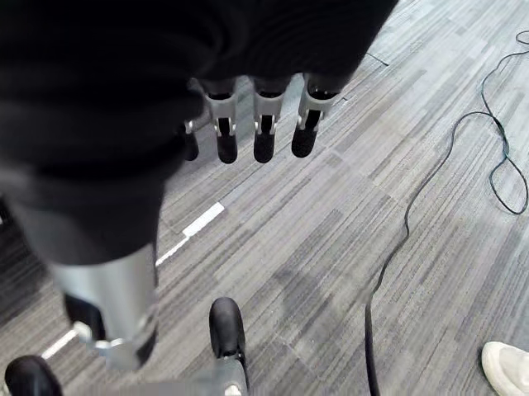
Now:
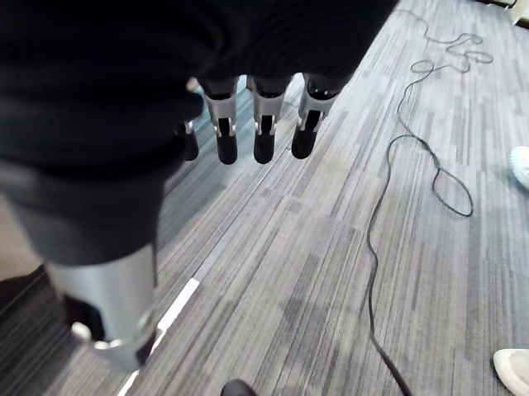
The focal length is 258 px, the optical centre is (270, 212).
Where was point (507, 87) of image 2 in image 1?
out of view
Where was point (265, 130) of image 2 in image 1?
on the gripper
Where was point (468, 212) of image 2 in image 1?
on the gripper
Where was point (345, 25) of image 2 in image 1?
on the gripper
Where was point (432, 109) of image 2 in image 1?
on the gripper
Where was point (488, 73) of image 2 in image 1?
out of view
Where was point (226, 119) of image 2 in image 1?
on the gripper
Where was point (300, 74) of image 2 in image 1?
on the gripper
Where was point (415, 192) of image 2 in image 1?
on the gripper
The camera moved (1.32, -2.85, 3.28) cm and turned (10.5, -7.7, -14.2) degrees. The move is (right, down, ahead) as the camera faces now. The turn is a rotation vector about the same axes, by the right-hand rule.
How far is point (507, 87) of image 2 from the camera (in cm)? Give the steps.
Match in image 1: out of view, so can't triangulate
Depth: about 4.8 cm
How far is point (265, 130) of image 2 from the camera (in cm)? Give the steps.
Match in image 1: it moves with the camera, so can't triangulate
Depth: about 17.6 cm
